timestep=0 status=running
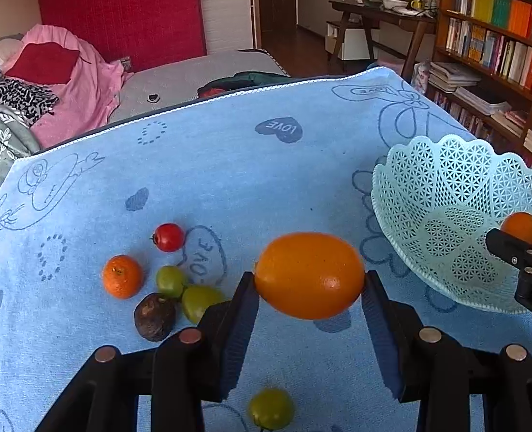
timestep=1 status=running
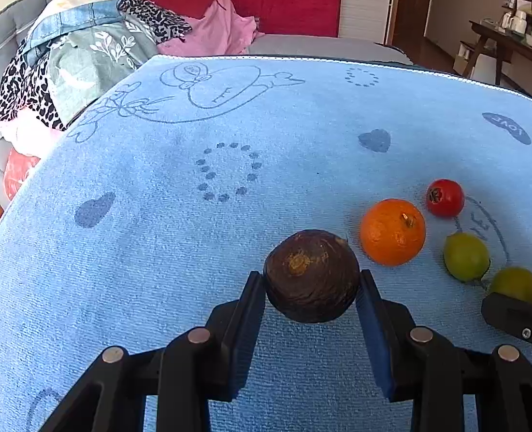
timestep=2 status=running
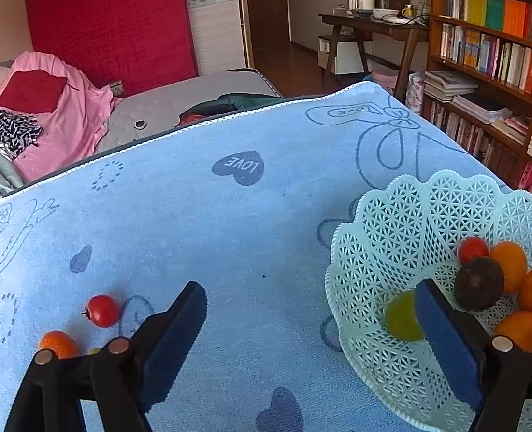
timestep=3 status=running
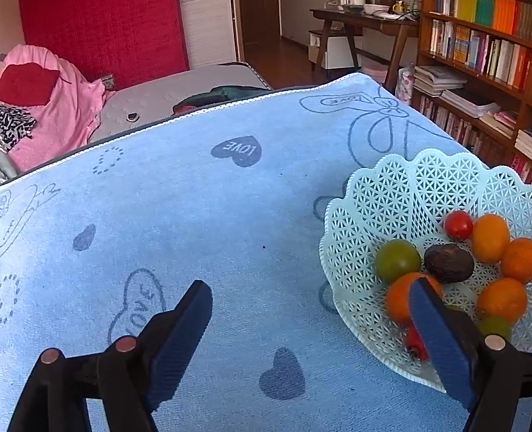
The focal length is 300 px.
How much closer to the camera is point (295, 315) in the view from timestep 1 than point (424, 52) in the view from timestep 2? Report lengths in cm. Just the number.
144.0
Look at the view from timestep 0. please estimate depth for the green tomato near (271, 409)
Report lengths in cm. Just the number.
15.9
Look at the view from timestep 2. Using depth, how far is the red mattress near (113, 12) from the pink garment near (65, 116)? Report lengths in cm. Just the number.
172.5
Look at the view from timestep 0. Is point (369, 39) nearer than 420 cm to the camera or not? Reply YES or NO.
YES
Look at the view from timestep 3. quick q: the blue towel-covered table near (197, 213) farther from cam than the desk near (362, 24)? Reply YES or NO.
NO
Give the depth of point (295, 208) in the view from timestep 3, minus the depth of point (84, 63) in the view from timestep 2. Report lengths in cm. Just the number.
-202.0
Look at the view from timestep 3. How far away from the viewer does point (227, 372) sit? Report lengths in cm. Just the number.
18.7
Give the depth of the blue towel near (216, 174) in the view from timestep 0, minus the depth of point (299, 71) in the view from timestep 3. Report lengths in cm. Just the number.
-266.3
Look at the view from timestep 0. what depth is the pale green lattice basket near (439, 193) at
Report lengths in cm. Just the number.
28.1
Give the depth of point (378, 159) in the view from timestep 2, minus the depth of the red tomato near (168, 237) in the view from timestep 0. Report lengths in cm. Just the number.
5.6
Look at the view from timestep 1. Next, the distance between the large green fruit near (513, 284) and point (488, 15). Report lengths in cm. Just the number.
361.1
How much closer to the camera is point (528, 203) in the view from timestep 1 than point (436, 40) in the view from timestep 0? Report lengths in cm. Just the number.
118.4
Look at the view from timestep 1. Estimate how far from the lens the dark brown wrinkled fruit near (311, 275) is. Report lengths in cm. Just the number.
11.1
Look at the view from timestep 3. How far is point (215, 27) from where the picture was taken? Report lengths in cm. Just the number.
277.7
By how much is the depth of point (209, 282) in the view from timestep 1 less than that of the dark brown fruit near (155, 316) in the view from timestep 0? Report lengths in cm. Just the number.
5.0
